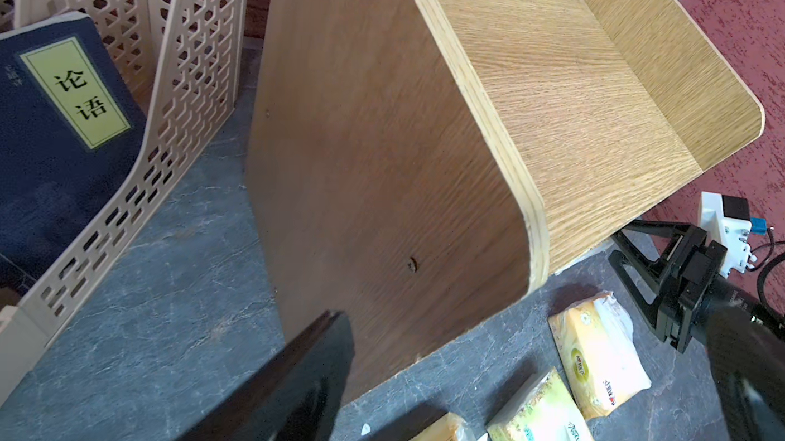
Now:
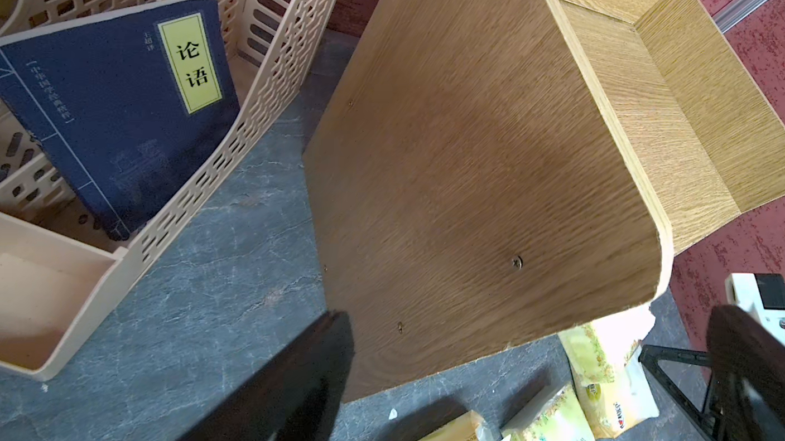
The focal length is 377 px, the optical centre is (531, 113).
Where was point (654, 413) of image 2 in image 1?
[647, 384]
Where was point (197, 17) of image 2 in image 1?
[72, 41]
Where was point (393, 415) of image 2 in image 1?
[366, 430]
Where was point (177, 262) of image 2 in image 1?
[104, 309]
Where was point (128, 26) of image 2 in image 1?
out of view
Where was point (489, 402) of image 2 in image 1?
[472, 400]
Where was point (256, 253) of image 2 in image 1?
[197, 286]
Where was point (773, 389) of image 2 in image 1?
on the gripper
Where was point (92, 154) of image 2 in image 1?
out of view
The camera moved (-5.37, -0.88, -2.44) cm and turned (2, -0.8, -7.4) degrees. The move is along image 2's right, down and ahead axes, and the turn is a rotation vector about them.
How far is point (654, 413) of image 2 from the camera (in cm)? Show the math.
In image 1: (647, 384)
Lens distortion: small, but non-square pixels can throw off triangulation
Depth by eye ≈ 52.2 cm
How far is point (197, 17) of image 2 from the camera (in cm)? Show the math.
In image 1: (72, 41)
Lens distortion: small
Corrected for the turn = (72, 41) rotated by (-2, 0.8, 7.4) degrees = (101, -1)
Disparity in x = 101 - 197 = -96 px
Pixels from centre = 101 - 531 = -430 px
Depth = (focal length × move right - pixels from centre × move ahead) / disparity = (377 × (-5.37) - (-430) × (-2.44)) / (-96) = (-2024.49 - 1049.2) / (-96) = -3073.69 / (-96) = 32.0 cm
